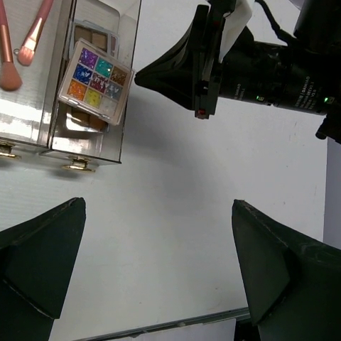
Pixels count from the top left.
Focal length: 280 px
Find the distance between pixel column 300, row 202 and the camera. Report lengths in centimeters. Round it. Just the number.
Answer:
67
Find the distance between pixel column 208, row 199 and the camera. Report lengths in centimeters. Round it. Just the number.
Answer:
49
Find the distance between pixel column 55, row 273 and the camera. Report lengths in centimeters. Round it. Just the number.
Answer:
11
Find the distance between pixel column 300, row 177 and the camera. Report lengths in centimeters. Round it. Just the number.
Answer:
68
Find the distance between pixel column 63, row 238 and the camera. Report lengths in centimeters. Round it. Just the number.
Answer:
12
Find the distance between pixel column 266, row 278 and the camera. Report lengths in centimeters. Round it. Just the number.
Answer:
10
